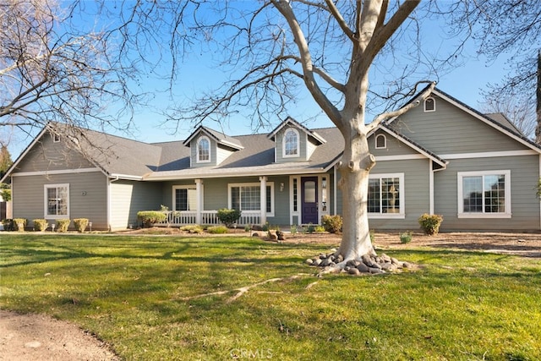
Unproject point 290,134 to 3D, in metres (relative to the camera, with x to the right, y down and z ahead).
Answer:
(1.01, -2.31, 17.61)

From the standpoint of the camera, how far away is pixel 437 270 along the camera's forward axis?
243 inches

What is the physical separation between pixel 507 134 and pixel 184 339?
1438cm

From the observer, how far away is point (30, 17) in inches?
306

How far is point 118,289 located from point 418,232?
11.5 m

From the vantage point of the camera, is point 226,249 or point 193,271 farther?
point 226,249

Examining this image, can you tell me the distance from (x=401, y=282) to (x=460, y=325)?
1661 millimetres

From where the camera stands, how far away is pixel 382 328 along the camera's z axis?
364cm

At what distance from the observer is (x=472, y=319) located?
380 cm

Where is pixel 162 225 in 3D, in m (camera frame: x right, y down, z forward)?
(-5.70, 2.37, 18.41)

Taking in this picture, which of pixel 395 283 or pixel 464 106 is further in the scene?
pixel 464 106

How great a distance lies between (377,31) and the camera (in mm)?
6422

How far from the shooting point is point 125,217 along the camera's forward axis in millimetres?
18219

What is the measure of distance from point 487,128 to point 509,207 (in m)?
3.16

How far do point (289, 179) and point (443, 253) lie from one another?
9.83 m

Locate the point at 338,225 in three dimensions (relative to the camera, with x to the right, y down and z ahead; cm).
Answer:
(260, 171, 1328)

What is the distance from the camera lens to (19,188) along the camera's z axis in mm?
20109

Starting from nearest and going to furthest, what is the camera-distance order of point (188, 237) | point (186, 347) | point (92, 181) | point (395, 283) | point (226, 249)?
1. point (186, 347)
2. point (395, 283)
3. point (226, 249)
4. point (188, 237)
5. point (92, 181)

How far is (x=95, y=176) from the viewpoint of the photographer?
1814 centimetres

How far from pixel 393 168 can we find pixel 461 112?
355cm

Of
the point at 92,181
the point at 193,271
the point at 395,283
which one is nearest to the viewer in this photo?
the point at 395,283

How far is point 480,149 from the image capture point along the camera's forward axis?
13820 millimetres

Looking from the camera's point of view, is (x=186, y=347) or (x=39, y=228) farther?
(x=39, y=228)
